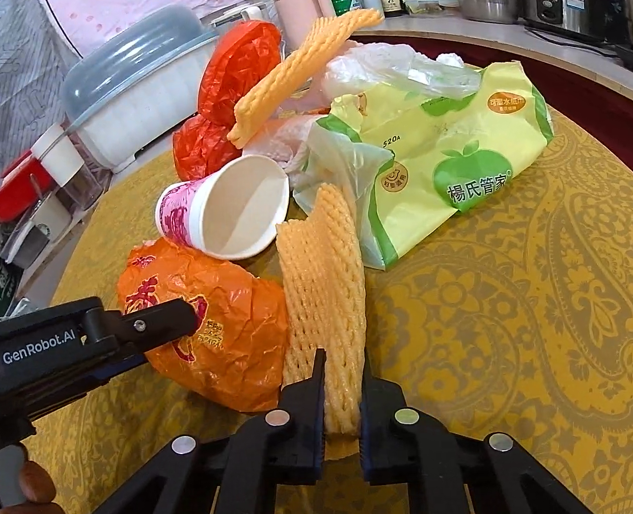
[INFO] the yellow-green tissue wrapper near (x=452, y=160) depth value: 0.159 m
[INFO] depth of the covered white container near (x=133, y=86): 0.481 m
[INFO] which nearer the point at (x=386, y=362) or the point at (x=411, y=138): the point at (x=386, y=362)
